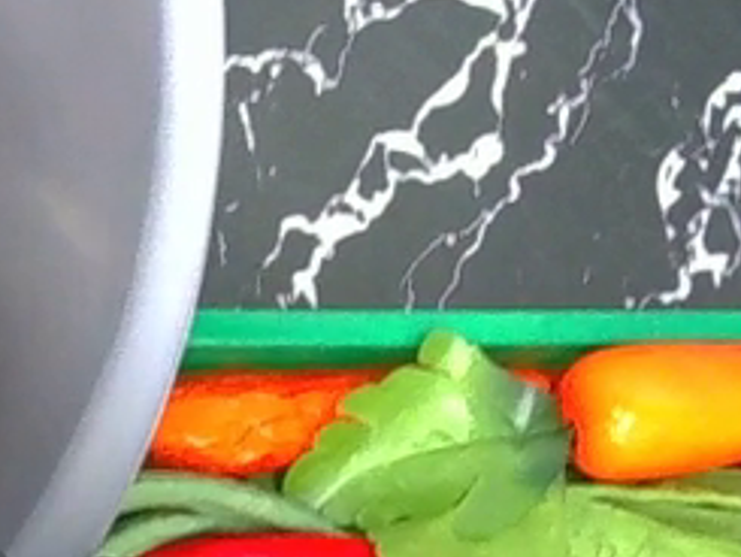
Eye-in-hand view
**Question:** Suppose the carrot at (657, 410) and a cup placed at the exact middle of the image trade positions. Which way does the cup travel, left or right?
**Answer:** Right

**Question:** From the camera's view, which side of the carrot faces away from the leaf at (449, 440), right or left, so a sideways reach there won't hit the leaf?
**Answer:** Right

